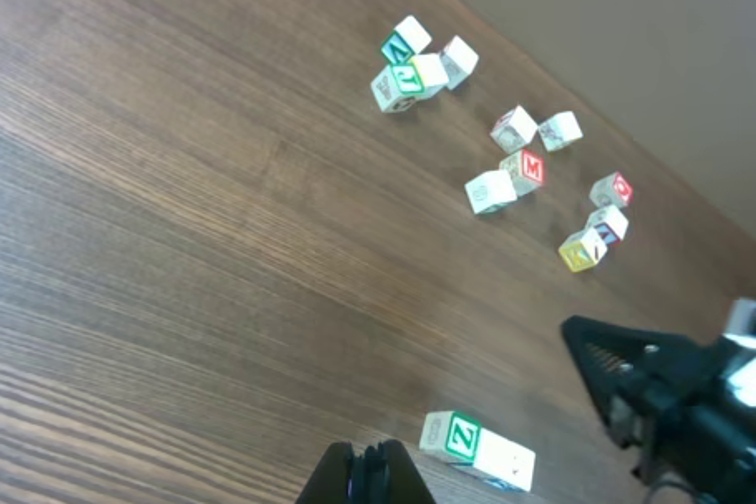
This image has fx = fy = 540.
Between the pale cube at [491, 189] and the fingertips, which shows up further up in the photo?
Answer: the pale cube at [491, 189]
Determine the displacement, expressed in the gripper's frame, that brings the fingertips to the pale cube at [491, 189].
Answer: 108 millimetres right, 64 millimetres down and 393 millimetres forward
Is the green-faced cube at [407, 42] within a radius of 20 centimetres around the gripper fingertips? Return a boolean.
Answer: false
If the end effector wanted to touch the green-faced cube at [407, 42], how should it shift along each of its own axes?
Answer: 33 millimetres right, 54 millimetres up and 445 millimetres forward
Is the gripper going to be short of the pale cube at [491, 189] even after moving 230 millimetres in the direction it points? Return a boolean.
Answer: true
